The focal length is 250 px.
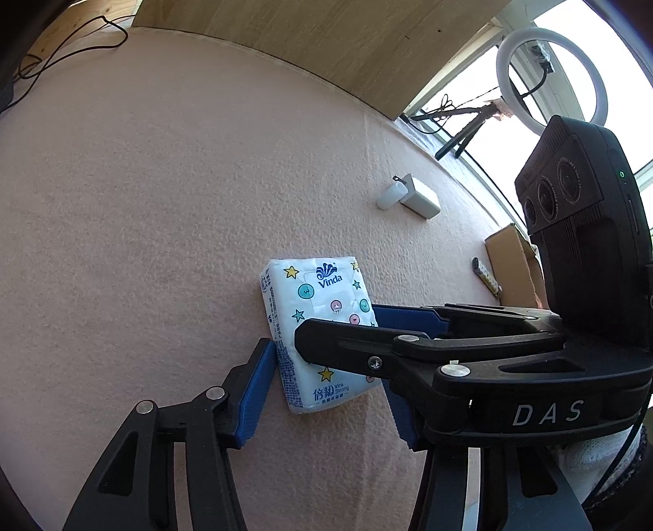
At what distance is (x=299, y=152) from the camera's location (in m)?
0.202

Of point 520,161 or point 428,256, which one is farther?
point 520,161

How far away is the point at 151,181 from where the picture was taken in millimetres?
120

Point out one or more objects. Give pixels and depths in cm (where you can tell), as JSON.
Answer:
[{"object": "ring light", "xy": [551, 78]}, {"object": "cardboard box", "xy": [514, 266], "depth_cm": 31.5}]

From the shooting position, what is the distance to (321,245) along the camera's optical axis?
173 millimetres

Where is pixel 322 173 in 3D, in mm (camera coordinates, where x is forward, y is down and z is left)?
(206, -92, 5)

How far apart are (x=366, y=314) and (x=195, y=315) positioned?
0.292ft

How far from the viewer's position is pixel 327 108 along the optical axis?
0.272 meters

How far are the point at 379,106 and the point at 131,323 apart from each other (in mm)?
464

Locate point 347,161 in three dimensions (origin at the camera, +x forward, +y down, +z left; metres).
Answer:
(0.235, -0.119, -0.019)

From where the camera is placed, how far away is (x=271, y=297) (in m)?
0.117

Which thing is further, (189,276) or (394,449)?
(394,449)

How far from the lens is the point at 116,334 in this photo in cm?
8.5

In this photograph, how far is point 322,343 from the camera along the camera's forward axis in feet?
0.330

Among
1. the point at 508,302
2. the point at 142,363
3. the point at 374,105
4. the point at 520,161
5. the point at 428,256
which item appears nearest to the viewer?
the point at 142,363

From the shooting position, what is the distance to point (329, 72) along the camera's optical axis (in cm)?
31.2

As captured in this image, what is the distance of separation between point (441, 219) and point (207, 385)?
318mm

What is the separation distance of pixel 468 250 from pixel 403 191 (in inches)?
6.82
